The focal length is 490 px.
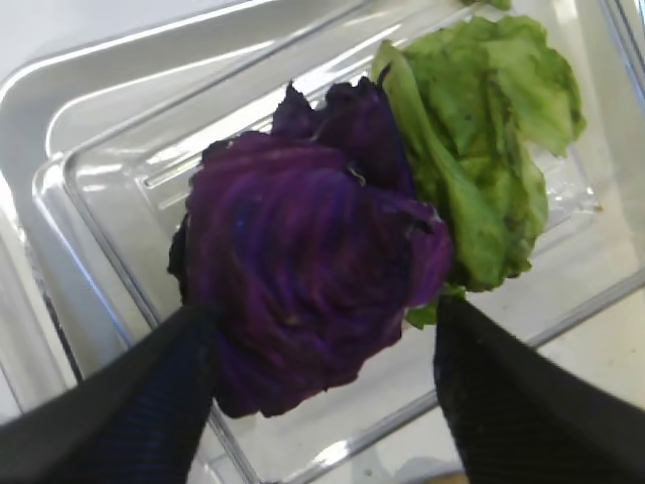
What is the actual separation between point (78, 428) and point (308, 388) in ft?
0.424

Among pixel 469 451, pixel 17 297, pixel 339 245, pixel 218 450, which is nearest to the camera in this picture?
pixel 469 451

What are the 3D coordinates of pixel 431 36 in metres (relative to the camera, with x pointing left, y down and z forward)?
(-0.046, -0.077, 0.210)

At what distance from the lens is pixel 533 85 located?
207 millimetres

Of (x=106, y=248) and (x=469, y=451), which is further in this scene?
(x=106, y=248)

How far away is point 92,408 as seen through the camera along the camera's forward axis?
71 millimetres

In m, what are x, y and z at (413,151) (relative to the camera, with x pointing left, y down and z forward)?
(-0.037, -0.028, 0.204)

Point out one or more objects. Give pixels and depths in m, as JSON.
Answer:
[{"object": "purple cabbage", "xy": [303, 273], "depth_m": 0.171}]

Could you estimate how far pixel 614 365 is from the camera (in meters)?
0.235

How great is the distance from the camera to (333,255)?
172mm

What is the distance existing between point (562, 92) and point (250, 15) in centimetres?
13.2

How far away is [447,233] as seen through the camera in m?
0.195

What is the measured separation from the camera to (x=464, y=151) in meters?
0.209

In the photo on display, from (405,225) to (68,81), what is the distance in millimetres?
142

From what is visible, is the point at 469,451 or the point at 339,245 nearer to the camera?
the point at 469,451

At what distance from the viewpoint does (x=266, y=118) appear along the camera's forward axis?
21.1cm

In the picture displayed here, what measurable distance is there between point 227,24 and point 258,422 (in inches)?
6.68

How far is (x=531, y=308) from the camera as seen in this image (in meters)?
0.231
